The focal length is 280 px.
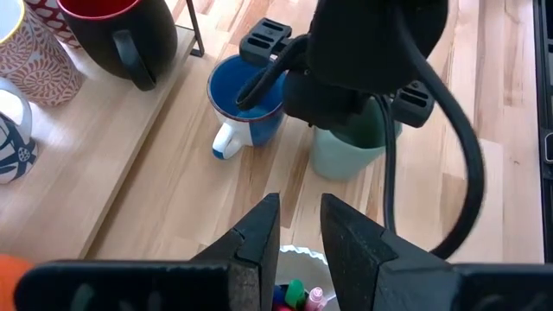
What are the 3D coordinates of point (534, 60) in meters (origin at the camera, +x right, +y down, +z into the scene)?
(0.421, -0.161, 0.456)

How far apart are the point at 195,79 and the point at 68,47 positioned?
6.55 inches

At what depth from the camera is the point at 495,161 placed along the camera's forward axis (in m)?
0.390

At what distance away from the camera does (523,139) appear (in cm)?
40.4

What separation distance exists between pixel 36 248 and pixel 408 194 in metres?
0.432

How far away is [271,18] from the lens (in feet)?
1.521

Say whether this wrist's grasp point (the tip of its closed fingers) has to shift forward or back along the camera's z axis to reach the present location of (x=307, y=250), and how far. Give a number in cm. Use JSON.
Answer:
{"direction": "forward", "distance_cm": 11.1}

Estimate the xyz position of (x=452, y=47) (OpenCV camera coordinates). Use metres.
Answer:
(0.287, -0.181, 0.457)

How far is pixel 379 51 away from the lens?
134mm

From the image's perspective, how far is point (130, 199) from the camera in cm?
35.1

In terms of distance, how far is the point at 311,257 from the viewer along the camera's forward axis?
21.9 centimetres

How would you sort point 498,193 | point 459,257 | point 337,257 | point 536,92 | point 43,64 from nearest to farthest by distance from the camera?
point 337,257 → point 43,64 → point 459,257 → point 498,193 → point 536,92

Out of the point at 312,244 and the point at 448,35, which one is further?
the point at 448,35

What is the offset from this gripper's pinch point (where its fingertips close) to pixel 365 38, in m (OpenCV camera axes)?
(0.031, -0.075, 0.022)

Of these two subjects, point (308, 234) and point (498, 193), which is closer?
point (308, 234)

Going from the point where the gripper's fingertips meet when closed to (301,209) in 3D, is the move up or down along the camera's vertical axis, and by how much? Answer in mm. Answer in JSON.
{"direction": "down", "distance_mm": 47}

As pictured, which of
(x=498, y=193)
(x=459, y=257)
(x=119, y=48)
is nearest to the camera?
(x=119, y=48)

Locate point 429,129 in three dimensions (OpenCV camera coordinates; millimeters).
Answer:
(219, -42, 403)

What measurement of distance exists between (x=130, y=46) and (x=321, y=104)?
19.9 cm

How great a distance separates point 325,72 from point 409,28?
0.144ft

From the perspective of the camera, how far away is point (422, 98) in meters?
0.225

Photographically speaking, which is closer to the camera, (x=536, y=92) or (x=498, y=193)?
(x=498, y=193)

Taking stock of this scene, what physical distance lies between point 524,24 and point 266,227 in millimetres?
643

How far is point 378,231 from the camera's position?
0.238 feet

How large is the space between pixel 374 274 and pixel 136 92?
0.373 metres

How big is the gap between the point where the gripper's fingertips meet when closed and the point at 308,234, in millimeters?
249

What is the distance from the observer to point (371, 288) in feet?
0.204
